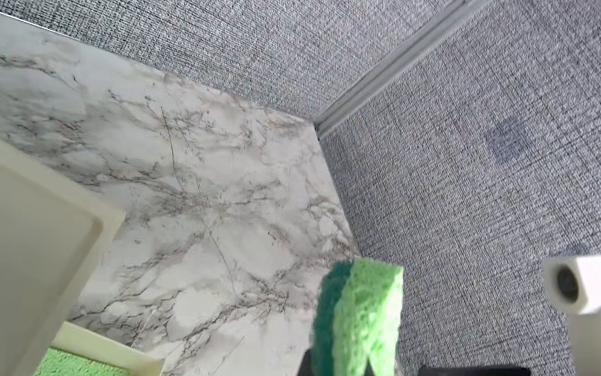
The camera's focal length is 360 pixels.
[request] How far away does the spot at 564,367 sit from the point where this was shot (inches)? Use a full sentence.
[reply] Relative to the camera, the spot at 564,367 sits at a depth of 22.7 inches.
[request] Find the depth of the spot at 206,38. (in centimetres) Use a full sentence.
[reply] The z-distance from the camera to the spot at 206,38 is 59.4 centimetres.
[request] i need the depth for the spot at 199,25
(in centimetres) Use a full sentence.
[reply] The estimated depth of the spot at 199,25 from the camera is 56.9 centimetres.
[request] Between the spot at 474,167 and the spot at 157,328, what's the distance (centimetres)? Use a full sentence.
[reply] The vector from the spot at 474,167 to the spot at 157,328 has a length of 58.0 centimetres.
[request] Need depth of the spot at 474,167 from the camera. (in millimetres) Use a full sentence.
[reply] The camera sees the spot at 474,167 at a depth of 675 millimetres.
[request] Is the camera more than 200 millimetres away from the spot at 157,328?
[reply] Yes
